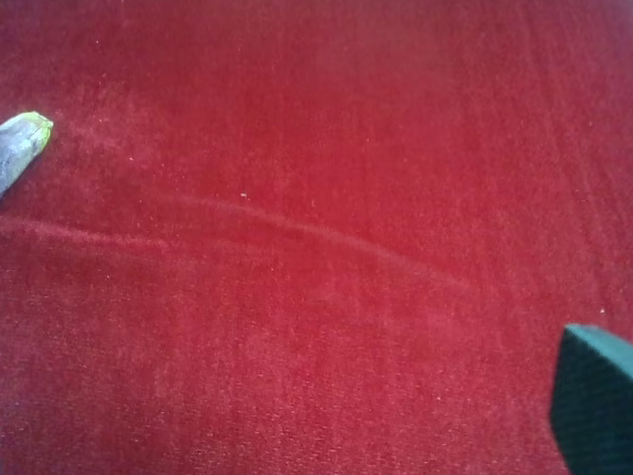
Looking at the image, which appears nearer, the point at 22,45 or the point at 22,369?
the point at 22,369

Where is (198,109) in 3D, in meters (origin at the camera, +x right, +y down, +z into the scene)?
(-0.093, -0.100, 0.536)

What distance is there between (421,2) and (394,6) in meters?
0.03

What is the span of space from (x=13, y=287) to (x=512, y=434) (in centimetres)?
31.9

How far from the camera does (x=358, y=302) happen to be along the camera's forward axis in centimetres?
43.4

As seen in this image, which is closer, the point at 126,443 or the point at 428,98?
the point at 126,443

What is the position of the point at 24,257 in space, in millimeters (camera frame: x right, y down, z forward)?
(-193, 14, 451)

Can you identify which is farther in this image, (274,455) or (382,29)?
(382,29)

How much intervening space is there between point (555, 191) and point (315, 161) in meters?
0.18

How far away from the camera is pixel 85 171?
0.49m

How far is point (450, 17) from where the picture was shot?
0.61 metres

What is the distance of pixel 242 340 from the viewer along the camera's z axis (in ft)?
1.36

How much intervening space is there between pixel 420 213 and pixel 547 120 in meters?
0.14

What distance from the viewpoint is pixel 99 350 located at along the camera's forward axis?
1.351 ft

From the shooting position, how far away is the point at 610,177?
505 millimetres

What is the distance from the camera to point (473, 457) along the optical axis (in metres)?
0.38

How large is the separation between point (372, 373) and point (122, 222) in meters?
0.20

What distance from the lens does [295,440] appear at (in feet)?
1.24

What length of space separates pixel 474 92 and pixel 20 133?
34.7 centimetres

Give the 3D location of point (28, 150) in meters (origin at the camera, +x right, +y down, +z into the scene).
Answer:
(-0.204, -0.061, 0.484)

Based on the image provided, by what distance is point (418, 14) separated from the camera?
613 millimetres
